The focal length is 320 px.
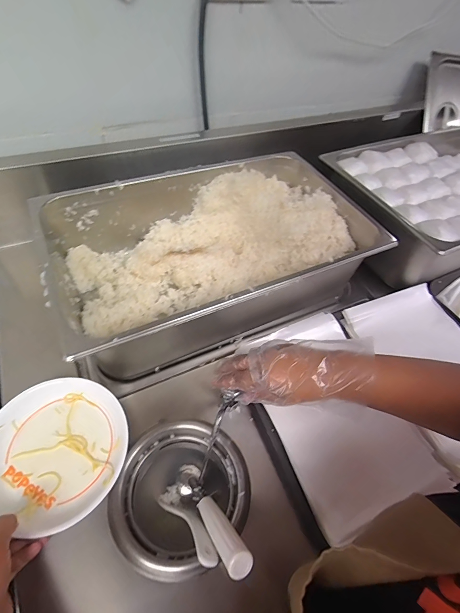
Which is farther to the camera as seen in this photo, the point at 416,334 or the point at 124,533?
the point at 416,334

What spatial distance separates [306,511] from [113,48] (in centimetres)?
79.0

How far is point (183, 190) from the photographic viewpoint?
61.7 cm

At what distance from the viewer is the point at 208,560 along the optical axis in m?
0.33

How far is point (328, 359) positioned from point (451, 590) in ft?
0.67

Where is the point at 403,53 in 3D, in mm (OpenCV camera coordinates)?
(425, -620, 776)

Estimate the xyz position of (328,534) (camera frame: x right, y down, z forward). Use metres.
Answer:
(0.114, 0.264, 0.367)

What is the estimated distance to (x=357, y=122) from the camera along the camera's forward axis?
0.80m

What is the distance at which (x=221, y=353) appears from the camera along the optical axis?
530mm

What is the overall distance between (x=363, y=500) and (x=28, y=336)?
0.58 m

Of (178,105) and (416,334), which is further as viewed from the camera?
(178,105)

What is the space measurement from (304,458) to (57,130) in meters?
0.74

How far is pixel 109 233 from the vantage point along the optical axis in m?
0.61

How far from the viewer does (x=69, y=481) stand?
38.9 cm

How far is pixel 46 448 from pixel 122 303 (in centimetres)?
23.2

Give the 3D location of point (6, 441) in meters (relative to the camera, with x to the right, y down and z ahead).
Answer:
(-0.284, 0.172, 0.403)

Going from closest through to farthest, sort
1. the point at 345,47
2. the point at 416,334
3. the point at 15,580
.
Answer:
the point at 15,580
the point at 416,334
the point at 345,47

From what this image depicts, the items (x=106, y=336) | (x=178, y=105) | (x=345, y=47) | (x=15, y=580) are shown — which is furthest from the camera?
(x=345, y=47)

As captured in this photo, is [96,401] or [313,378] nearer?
[313,378]

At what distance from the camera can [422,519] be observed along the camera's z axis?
0.28 meters

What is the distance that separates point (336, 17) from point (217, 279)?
0.66 m

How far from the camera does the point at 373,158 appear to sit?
66.0cm

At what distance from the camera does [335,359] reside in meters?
0.36
